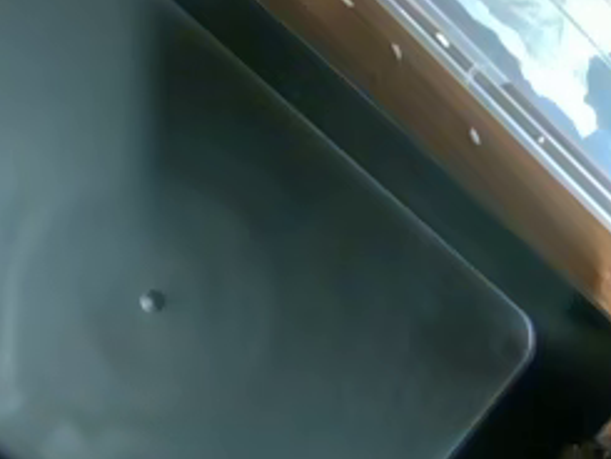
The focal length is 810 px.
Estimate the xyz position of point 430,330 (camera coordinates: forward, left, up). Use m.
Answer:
(0.308, -0.044, -0.037)

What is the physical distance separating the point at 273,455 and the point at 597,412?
111mm

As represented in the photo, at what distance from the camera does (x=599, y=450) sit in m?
0.096

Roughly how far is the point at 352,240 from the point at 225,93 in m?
0.070

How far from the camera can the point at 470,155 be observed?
0.306 metres

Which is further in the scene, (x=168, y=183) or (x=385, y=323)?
(x=385, y=323)

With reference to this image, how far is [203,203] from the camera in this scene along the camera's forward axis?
0.921ft

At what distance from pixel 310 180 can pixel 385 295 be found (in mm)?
50

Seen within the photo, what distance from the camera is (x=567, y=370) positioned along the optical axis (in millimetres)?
310

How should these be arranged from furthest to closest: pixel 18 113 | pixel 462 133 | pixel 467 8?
1. pixel 462 133
2. pixel 467 8
3. pixel 18 113

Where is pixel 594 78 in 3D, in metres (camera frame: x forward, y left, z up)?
(0.290, -0.096, 0.051)

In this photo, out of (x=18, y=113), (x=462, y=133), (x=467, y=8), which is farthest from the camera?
(x=462, y=133)

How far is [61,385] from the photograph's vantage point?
27.4cm

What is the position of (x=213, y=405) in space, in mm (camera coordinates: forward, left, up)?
(289, 34, -62)

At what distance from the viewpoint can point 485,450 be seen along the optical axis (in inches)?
12.33

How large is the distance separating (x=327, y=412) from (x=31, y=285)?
0.116 metres

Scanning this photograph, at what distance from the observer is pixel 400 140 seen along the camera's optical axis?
11.14 inches

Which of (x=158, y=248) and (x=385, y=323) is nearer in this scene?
(x=158, y=248)

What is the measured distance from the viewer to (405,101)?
0.297 metres

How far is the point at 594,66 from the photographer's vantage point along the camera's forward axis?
286 millimetres

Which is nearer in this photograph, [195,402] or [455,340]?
[195,402]

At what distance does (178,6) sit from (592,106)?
0.485 ft

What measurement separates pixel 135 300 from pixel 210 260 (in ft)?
0.097
